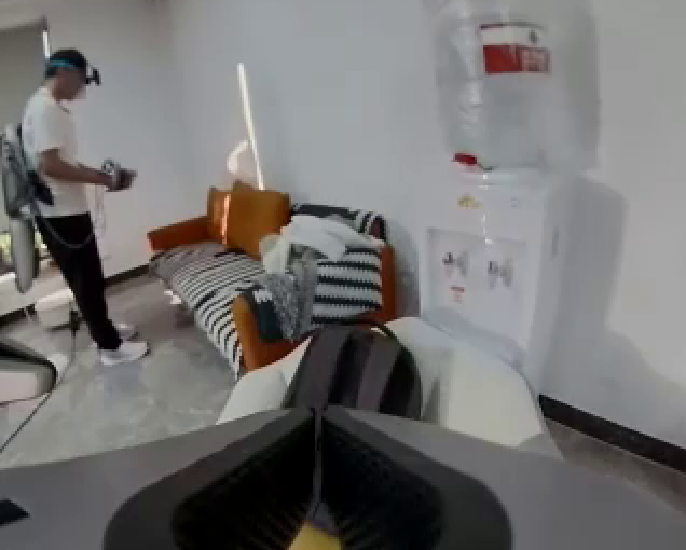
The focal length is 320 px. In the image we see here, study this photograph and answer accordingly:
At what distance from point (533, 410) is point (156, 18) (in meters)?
3.614

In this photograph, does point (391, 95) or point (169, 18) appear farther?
point (169, 18)

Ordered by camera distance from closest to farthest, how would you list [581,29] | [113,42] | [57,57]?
[581,29]
[57,57]
[113,42]

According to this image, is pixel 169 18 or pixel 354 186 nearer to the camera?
pixel 354 186

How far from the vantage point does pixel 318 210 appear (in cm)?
150.6

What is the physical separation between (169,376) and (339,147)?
132.1 cm

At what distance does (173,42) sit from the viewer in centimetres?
213.5

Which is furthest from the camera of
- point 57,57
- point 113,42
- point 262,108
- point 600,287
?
point 113,42

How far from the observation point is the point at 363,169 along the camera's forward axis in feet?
4.100

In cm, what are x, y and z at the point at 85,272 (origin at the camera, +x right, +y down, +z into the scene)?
(-125.4, 1.1, 131.8)

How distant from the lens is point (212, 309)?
125.6 cm

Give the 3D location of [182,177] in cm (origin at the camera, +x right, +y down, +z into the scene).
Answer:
(-147.7, -88.2, 268.9)

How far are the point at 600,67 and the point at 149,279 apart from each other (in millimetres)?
3161

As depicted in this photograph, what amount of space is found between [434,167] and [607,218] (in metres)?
0.533

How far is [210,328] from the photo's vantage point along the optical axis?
3.959ft

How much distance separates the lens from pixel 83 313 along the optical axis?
1.381 m

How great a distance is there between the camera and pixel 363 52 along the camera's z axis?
102.9 centimetres

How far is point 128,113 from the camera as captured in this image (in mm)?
2251

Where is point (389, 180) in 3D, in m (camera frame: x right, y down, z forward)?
(0.177, -0.353, 1.178)

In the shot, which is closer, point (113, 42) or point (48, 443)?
point (48, 443)

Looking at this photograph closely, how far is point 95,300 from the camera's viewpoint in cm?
139.3

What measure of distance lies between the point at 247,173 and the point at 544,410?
1.977 m

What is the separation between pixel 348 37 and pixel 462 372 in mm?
1186
